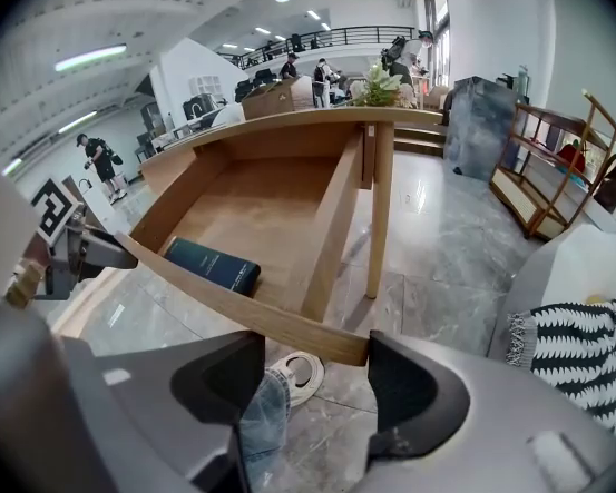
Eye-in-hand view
Need depth of point x=251, y=214 from the camera.
A: 0.256 meters B: 0.358 meters
Answer: A
If you stretched a string from the table leg at x=381, y=213 straight to point x=251, y=214, how long would it be?
A: 0.391 meters B: 0.238 meters C: 0.642 meters
Answer: B
Tell me the distance from the viewpoint to point x=203, y=158.
A: 0.644 meters B: 0.316 meters
Answer: B
How far does the camera sit from point x=438, y=121?
A: 0.323 meters B: 0.098 meters C: 0.178 meters D: 0.586 meters
Answer: C
Identify whichever of the table leg at x=381, y=213 and point x=236, y=309 lies farther from the camera.
A: point x=236, y=309 B: the table leg at x=381, y=213
Answer: B
What distance separates point x=410, y=333 from point x=274, y=371?
A: 0.540 meters B: 0.216 meters C: 0.341 meters
Answer: C
What's the length of the vector from point x=236, y=309 to point x=203, y=158?
A: 0.736 meters B: 0.378 meters
Answer: B
